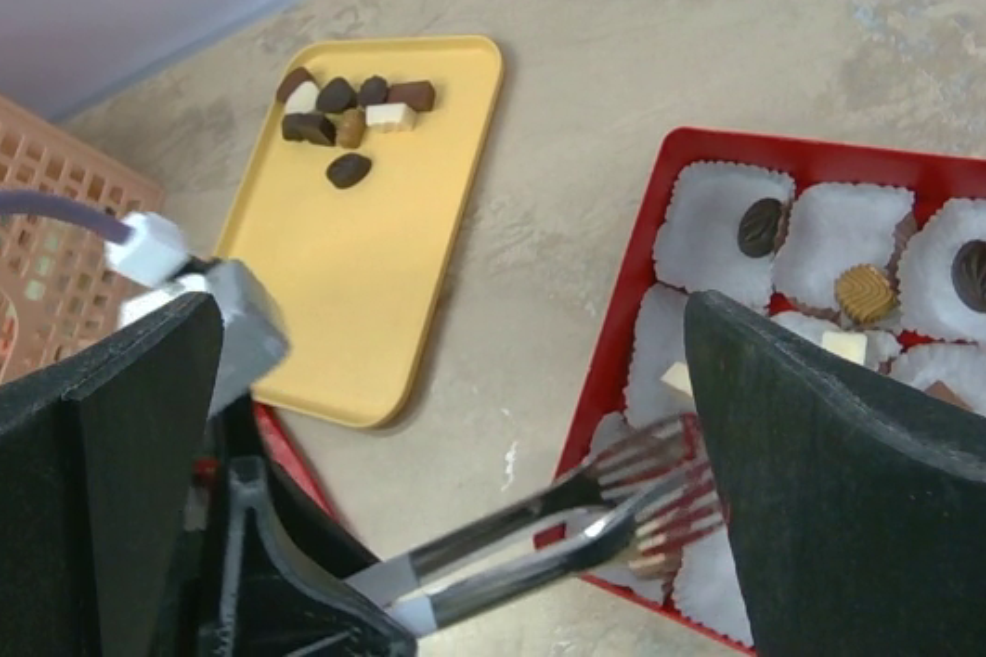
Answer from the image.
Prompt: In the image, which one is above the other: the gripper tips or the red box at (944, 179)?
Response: The red box at (944, 179)

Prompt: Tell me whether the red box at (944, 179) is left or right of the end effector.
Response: Right

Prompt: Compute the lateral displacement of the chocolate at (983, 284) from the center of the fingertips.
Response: Right by 0.262 metres

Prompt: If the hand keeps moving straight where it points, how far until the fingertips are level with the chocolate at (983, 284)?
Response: 0.143 metres

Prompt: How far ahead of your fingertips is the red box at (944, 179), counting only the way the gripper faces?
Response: 0.195 metres

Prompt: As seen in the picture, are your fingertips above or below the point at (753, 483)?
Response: Above

